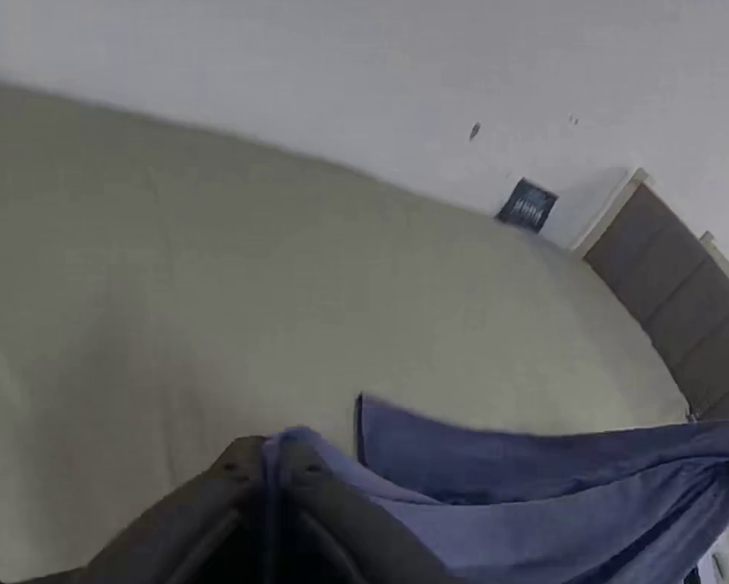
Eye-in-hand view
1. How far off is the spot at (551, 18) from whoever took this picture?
About 34.3 inches.
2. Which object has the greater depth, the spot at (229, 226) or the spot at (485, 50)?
The spot at (485, 50).
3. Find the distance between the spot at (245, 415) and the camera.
About 16.6 inches.
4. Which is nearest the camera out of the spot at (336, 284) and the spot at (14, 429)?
The spot at (14, 429).
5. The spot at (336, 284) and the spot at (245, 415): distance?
About 11.0 inches.
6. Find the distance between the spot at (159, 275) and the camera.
About 19.3 inches.
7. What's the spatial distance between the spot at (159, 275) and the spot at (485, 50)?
About 34.9 inches.
